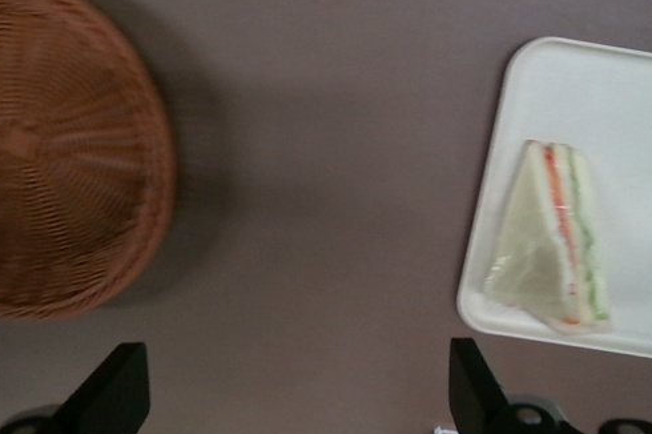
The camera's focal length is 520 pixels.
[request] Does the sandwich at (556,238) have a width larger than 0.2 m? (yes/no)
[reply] No
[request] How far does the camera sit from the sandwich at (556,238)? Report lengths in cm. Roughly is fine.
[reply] Close to 45 cm.
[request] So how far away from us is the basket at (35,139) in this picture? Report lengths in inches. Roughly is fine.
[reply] Looks like 18 in.
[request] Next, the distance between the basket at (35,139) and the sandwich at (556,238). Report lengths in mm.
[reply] Looks like 461 mm.
